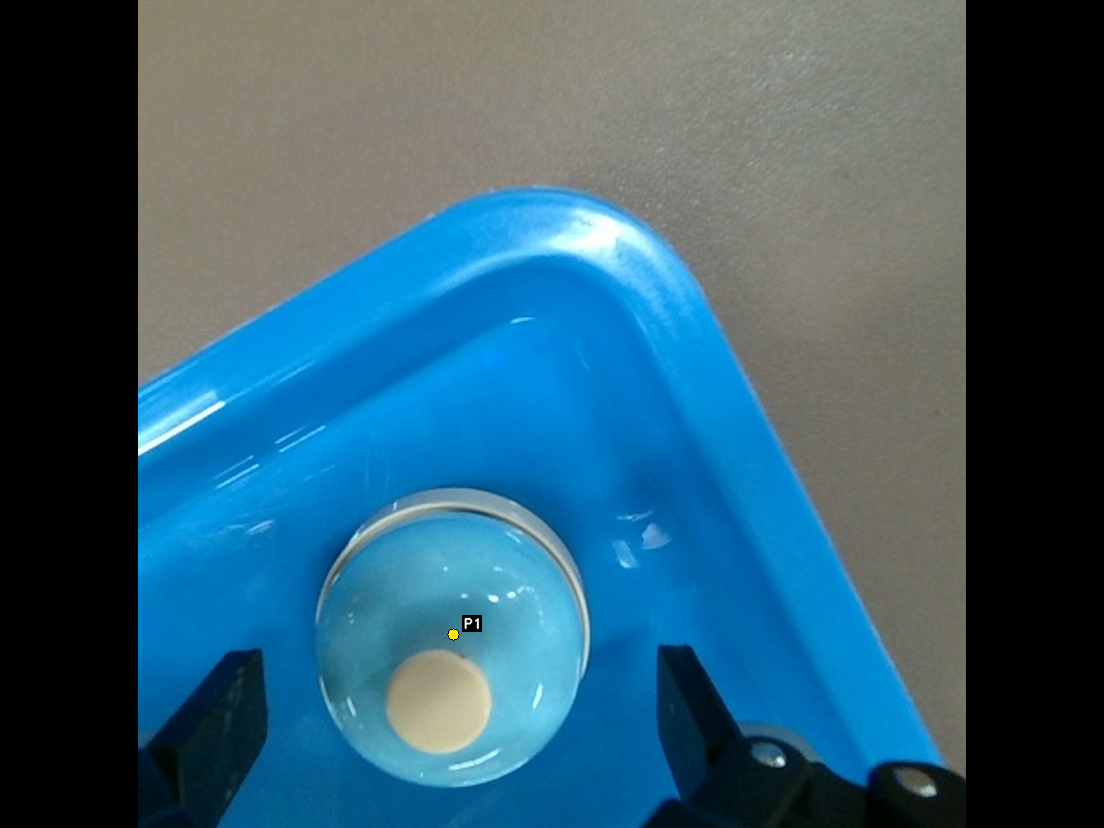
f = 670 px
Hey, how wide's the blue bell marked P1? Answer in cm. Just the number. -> 6.0
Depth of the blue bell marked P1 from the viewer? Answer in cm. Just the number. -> 13.2
